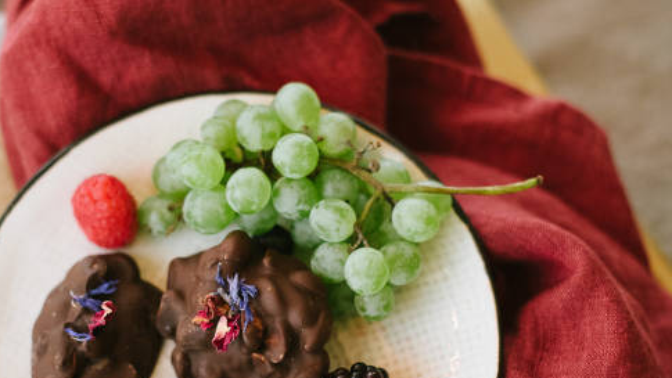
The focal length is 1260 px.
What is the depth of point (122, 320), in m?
0.397
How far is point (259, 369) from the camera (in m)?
0.384
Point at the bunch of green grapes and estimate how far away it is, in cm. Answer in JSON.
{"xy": [305, 195], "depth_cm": 39.4}
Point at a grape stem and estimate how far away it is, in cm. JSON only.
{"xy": [431, 184], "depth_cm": 39.9}
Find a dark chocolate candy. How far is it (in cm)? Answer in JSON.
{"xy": [266, 333], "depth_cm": 38.2}
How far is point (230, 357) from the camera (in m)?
0.385
